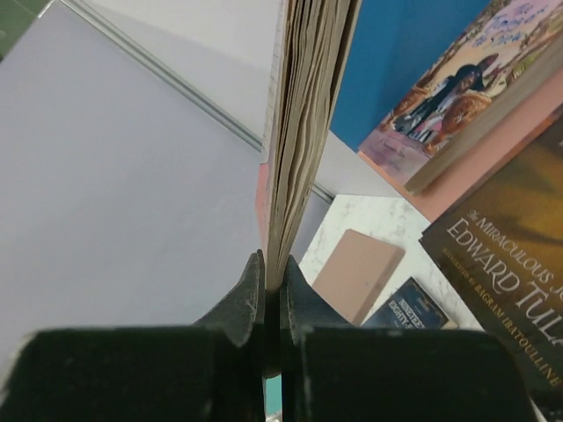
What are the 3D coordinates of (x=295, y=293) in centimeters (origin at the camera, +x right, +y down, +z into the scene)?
(0.4, 2.3, 9.8)

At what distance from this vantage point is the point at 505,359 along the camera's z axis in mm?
33

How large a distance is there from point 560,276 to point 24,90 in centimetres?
101.4

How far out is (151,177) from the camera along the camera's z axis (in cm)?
93.7

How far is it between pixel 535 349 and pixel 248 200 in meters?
0.965

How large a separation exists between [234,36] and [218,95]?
0.288 metres

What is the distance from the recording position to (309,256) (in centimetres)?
108.5

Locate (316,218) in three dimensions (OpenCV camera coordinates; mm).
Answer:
(125, 22, 1184)

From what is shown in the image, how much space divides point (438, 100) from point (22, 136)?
90.0cm

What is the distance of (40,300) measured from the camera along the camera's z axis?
2.784ft

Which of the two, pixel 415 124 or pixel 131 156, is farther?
pixel 131 156

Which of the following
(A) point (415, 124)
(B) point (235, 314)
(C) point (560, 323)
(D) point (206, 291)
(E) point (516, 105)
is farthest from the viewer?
(D) point (206, 291)

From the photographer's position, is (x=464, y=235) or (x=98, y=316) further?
(x=98, y=316)

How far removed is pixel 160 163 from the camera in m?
0.942

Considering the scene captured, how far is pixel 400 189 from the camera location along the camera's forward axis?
27.5cm

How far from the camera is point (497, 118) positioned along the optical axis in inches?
9.50

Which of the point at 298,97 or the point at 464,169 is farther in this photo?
the point at 464,169

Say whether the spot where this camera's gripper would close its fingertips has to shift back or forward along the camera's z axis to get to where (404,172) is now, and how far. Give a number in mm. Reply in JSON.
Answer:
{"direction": "forward", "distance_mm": 123}

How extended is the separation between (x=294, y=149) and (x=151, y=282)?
37.81 inches

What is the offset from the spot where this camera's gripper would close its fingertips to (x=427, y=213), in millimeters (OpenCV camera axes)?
(110, -20, 100)

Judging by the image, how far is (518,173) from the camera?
0.587 ft

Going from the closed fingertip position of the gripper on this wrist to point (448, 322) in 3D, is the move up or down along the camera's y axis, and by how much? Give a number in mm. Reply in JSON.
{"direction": "down", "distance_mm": 173}

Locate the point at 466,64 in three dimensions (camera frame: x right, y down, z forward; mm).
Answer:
(163, -129, 298)

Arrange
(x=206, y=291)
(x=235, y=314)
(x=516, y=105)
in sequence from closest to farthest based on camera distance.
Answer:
(x=235, y=314) → (x=516, y=105) → (x=206, y=291)

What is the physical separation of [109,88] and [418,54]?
31.29 inches

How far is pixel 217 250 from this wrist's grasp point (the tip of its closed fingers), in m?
0.915

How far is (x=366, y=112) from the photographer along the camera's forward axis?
0.364 metres
